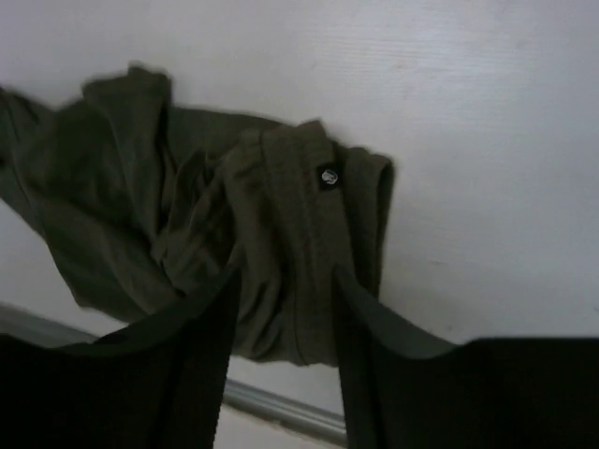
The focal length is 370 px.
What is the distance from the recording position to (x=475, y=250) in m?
0.270

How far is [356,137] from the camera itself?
0.286m

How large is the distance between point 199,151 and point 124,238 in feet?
0.370

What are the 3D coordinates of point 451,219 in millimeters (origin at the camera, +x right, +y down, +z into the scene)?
(113, -8, 272)

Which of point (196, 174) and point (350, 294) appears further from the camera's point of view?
point (196, 174)

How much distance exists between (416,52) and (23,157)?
0.386 meters

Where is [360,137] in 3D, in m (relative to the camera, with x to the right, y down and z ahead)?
(0.047, -0.072, 0.284)

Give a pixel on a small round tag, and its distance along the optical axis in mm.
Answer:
[327,176], 261 mm

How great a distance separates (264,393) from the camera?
0.359 meters

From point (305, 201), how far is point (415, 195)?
8.4 centimetres

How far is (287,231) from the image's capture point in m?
0.276

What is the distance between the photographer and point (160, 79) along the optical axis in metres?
0.321

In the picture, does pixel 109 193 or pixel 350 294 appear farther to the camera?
pixel 109 193

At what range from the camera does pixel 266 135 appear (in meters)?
0.272

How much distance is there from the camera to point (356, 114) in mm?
283

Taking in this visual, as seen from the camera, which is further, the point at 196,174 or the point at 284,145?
the point at 196,174

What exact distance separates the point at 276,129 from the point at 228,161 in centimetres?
4.3

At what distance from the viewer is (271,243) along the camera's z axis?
0.278 meters
